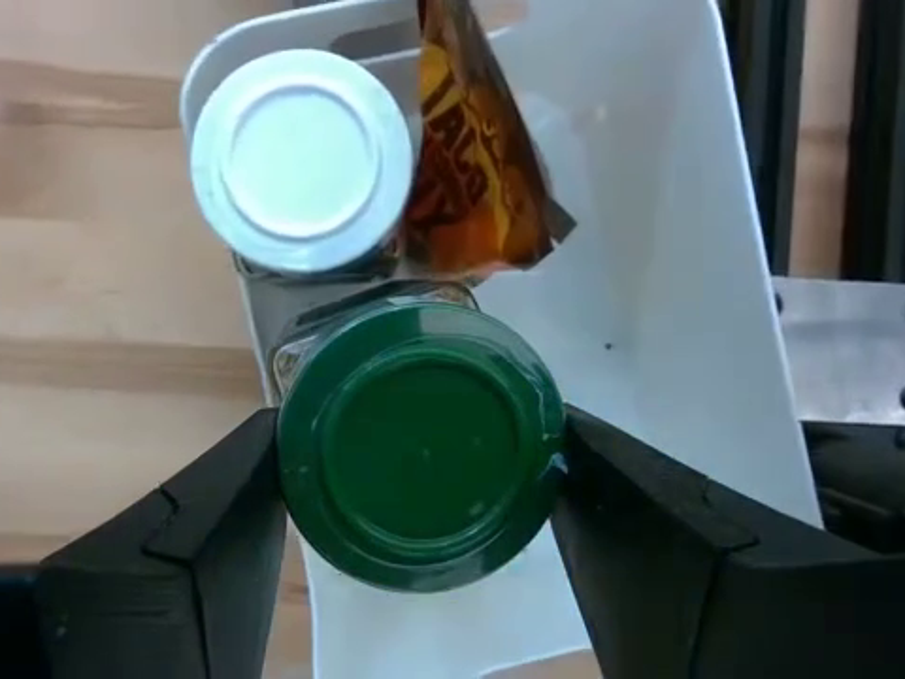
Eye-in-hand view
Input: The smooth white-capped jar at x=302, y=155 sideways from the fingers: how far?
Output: It's 2.4 centimetres to the left.
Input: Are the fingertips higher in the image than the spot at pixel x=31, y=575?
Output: Yes.
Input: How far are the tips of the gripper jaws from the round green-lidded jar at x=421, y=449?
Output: Distance is 2.0 centimetres.
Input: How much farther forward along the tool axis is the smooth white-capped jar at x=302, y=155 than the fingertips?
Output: About 3.0 centimetres.
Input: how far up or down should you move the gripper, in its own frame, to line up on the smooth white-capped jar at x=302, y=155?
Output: Move 4.7 centimetres up.
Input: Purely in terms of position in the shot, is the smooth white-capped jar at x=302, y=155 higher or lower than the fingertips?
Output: In the shot, the smooth white-capped jar at x=302, y=155 appears higher than the fingertips.
